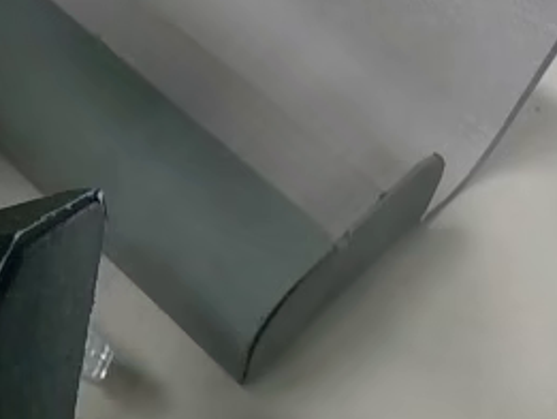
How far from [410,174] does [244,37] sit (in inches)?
2.64

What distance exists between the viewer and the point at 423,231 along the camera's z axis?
0.627ft

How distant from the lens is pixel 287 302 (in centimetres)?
14.7

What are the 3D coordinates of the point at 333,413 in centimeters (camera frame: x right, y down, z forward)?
(1.0, 3.8, 16.1)

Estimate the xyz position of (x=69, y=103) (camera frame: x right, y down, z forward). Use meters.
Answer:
(-0.040, -0.020, 0.158)

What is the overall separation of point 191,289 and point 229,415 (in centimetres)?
2.4

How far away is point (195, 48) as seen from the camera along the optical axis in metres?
0.21

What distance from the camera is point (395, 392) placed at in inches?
6.53

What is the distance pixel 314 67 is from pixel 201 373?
0.08 meters

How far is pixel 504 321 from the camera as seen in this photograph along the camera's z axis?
182 millimetres

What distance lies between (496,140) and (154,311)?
0.289ft

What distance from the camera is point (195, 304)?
0.512 ft

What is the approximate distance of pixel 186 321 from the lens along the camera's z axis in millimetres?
160

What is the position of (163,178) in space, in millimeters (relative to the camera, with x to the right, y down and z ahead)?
(-21, -6, 151)

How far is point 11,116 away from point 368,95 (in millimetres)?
83

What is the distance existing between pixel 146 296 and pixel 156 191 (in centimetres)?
2.4

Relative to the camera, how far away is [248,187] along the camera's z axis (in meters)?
0.14

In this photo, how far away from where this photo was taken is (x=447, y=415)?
166mm
